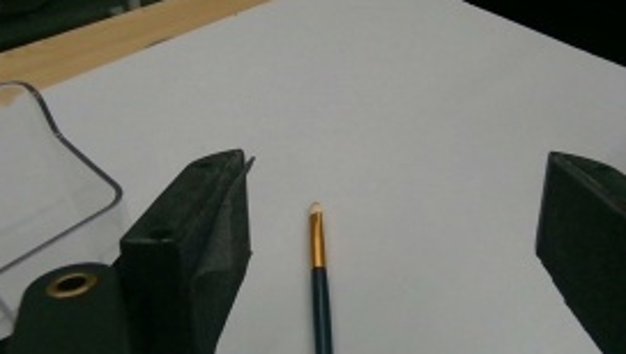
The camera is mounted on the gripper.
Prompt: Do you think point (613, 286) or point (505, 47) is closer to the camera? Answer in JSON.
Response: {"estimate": "point (613, 286)"}

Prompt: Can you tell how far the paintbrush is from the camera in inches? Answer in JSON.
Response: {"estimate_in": 8.9}

